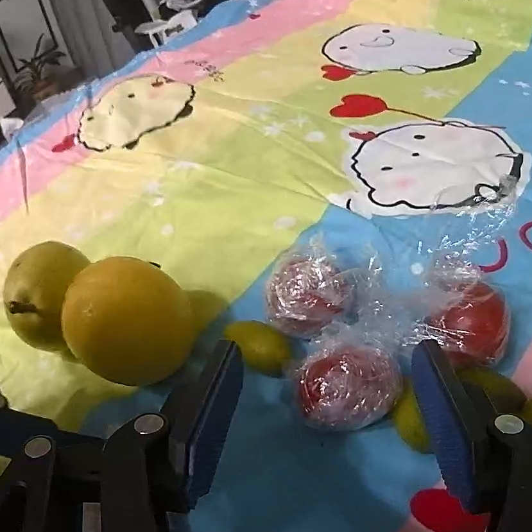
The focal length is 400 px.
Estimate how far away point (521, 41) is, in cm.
37.7
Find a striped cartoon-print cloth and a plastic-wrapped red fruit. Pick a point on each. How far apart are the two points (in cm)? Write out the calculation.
Striped cartoon-print cloth: pixel (265, 167), depth ≈ 24.6 cm
Plastic-wrapped red fruit: pixel (348, 386), depth ≈ 11.6 cm
Gap across the image ≈ 10.3 cm
Depth gap = 24.6 - 11.6 = 13.0 cm
Distance = √(gap across the image² + depth gap²) = √(10.3² + 13.0²) = 16.6 cm
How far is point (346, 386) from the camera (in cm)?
11.6
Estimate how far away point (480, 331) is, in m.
0.126
